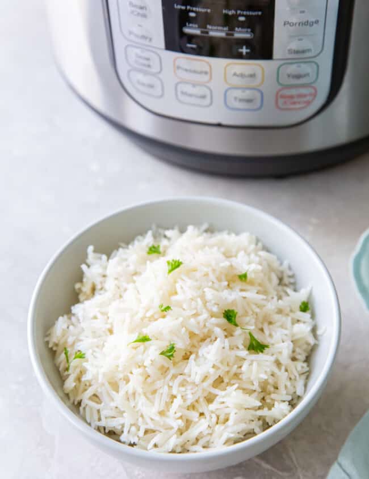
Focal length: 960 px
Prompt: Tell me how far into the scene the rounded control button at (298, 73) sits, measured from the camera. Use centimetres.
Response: 58.9 centimetres

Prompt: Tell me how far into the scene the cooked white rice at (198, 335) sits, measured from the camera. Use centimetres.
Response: 51.6 centimetres

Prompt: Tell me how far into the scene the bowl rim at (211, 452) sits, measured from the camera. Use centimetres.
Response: 47.1 centimetres

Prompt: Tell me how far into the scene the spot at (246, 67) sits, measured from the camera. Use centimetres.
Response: 58.6 centimetres

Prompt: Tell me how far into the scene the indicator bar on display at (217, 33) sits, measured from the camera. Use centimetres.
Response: 57.2 centimetres

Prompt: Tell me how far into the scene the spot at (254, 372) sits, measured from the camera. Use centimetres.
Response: 50.4 centimetres

